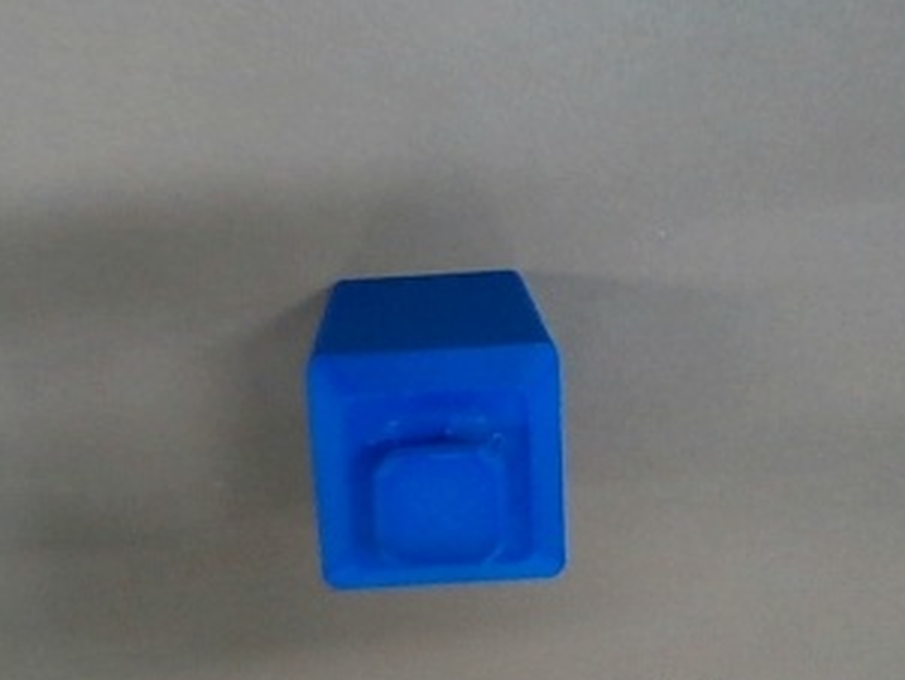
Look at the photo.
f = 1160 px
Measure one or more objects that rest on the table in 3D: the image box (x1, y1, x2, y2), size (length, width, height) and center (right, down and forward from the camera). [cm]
1. blue plastic cube: [307, 271, 565, 590], [4.7, 4.5, 7.0], [-0.4, 1.4, 24.1] cm

